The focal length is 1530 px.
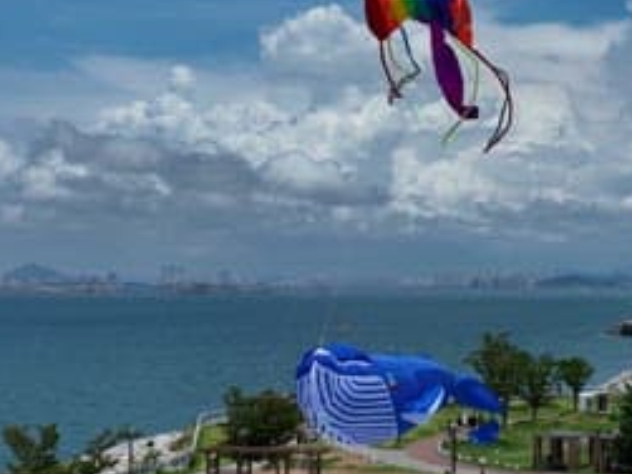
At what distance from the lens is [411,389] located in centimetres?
3788

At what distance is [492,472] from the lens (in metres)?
73.2

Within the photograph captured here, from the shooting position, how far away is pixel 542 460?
7534 cm

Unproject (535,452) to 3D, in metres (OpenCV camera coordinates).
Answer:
(10.95, 10.74, 76.35)

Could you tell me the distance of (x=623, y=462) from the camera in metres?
67.0

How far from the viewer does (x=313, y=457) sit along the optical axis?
68183 mm

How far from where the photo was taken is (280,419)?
7008cm

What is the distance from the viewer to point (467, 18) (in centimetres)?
3982

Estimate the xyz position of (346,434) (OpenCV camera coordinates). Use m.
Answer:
(0.75, 4.76, 37.20)

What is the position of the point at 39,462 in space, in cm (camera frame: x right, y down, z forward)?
(-988, 804, 5607)

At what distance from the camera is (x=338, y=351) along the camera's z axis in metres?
38.7

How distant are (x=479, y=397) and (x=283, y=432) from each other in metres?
32.3

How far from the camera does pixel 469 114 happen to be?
4042cm
